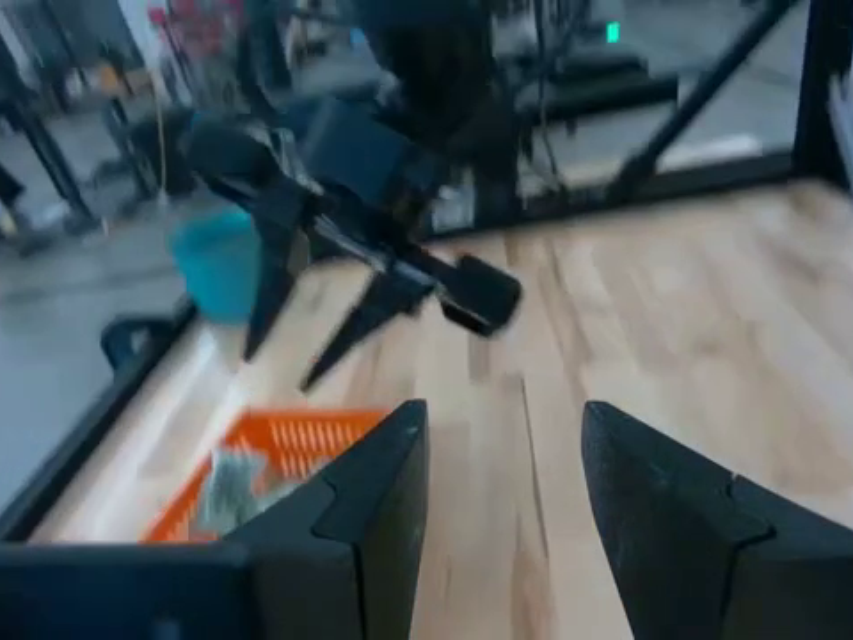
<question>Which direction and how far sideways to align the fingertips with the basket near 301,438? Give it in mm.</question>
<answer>left 112</answer>
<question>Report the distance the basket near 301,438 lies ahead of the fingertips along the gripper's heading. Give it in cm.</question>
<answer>23.5</answer>
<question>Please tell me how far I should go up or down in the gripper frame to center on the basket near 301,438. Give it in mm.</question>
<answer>down 144</answer>
